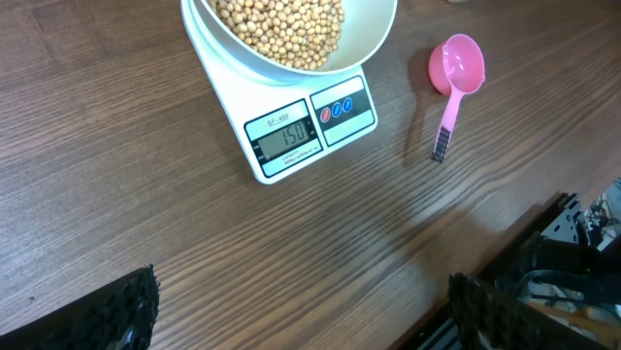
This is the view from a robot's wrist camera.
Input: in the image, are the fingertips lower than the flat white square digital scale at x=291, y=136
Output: yes
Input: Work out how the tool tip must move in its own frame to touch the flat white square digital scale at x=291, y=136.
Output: 0.8 inches left / 1.1 inches down / 8.6 inches forward
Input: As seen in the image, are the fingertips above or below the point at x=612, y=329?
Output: above
